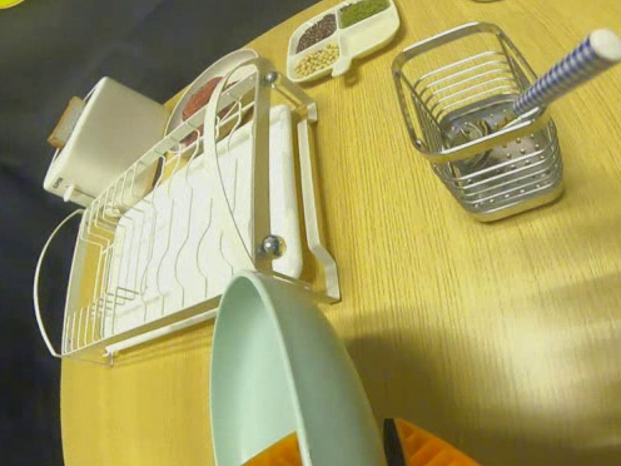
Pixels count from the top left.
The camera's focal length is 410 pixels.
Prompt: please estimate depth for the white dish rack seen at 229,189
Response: about 0.414 m

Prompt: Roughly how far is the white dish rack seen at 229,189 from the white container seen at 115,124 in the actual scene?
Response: about 0.300 m

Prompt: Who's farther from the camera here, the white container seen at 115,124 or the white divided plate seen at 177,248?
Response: the white container

